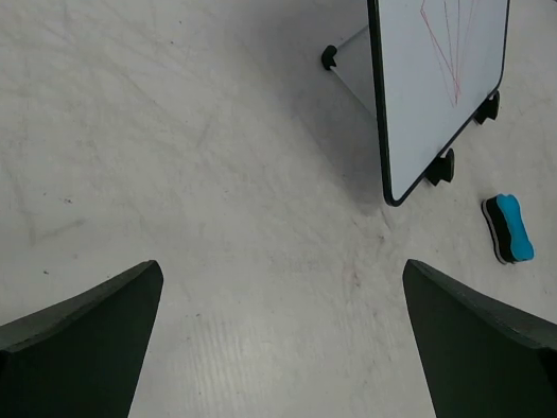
**How far is the spot at pixel (528, 330) from me, looking through this camera? Give it in centimetres.**
about 8.2 centimetres

**How far is the spot at pixel (405, 102) from me, looking through this camera? Give it in centimetres.**
about 31.2 centimetres

**How far is the spot at pixel (122, 280) from me, looking through this camera? Give it in centimetres.**
about 12.0 centimetres

**How far is the spot at pixel (550, 72) from me, looking through this camera? Give it in centimetres.**
about 66.7 centimetres

**How far is the spot at pixel (194, 321) from me, looking through this camera? Give it in centimetres.**
about 25.4 centimetres

**How far is the spot at pixel (316, 264) from me, looking through this camera? Give it in centimetres.**
about 31.2 centimetres

**How far is the spot at pixel (245, 375) from me, looking through this camera? Give it in centimetres.**
about 25.8 centimetres

